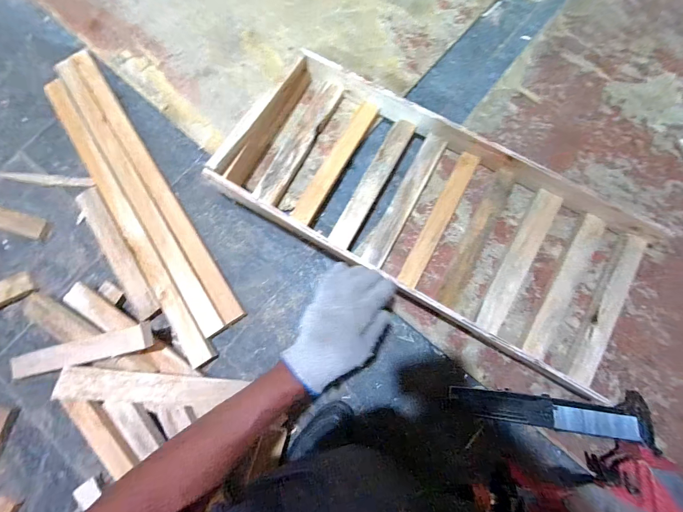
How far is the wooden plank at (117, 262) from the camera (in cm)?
55.5
